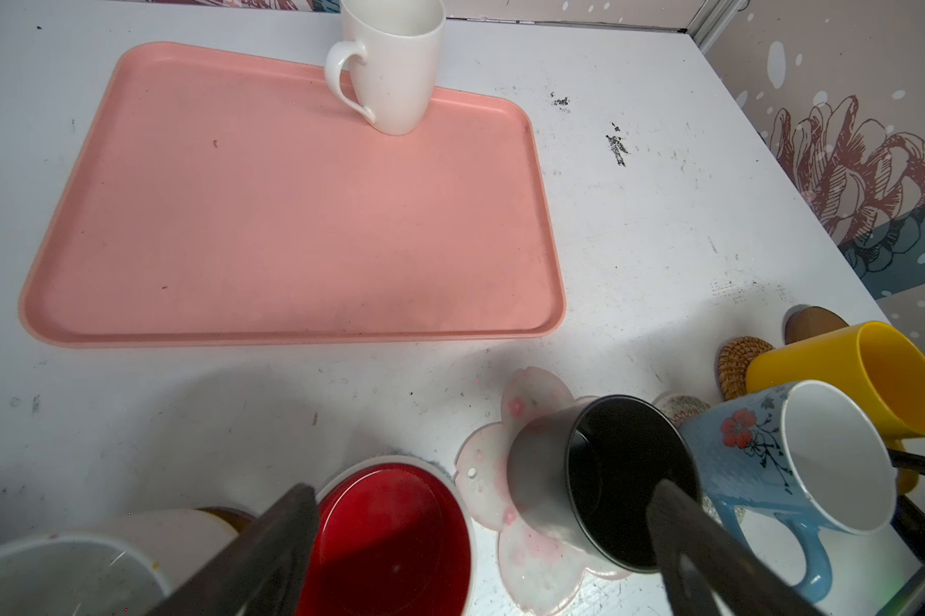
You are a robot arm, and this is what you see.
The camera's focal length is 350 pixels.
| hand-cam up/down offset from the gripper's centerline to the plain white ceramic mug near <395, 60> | Up by 0.12 m |
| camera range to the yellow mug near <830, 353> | 0.27 m |
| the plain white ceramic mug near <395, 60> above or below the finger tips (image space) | Above |
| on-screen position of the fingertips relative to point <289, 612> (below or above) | Above |
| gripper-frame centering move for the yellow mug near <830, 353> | Right by 0.27 m, down by 0.07 m |
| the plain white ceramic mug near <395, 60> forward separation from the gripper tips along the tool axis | 0.26 m |
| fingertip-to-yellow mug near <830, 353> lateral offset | Right by 0.27 m |
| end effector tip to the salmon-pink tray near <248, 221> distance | 0.29 m |
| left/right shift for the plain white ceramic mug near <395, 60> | Left by 0.06 m |
